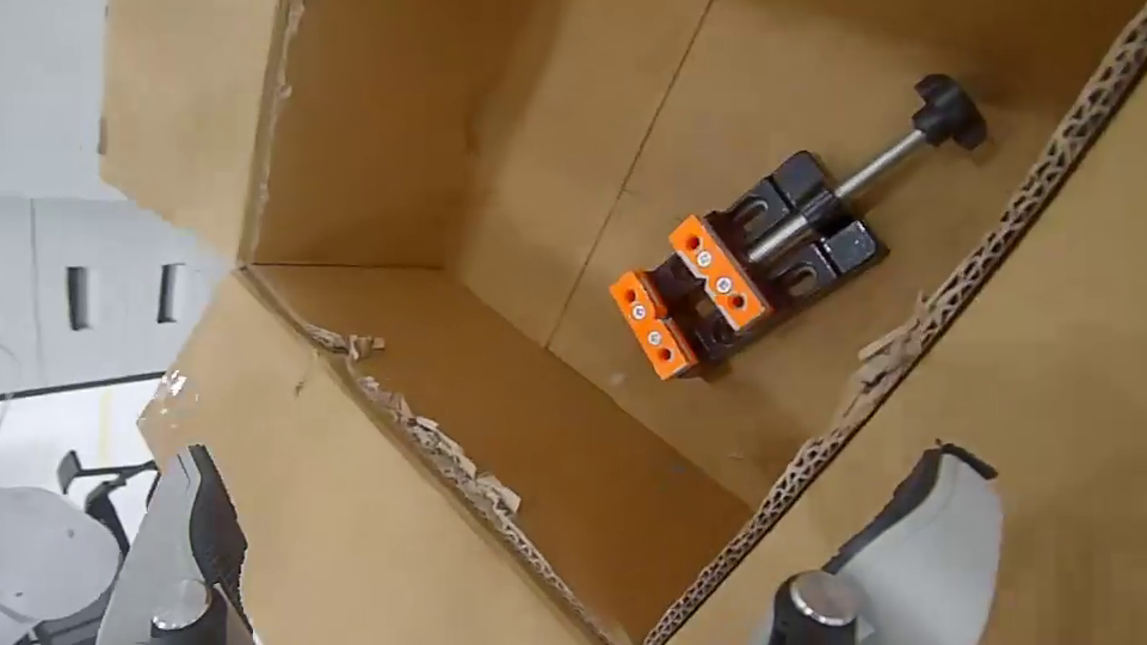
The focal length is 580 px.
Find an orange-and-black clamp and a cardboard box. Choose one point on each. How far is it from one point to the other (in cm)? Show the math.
Orange-and-black clamp: at (747, 263), depth ≈ 26.7 cm
Cardboard box: at (439, 62), depth ≈ 34.6 cm
Offset across the image ≈ 20.6 cm
Depth offset = 34.6 − 26.7 = 7.9 cm
Distance = √(offset across the image² + depth offset²) = √(20.6² + 7.9²) = 22.1 cm
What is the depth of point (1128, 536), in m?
0.104
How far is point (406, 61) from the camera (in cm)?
33.1
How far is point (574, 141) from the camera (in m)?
0.358
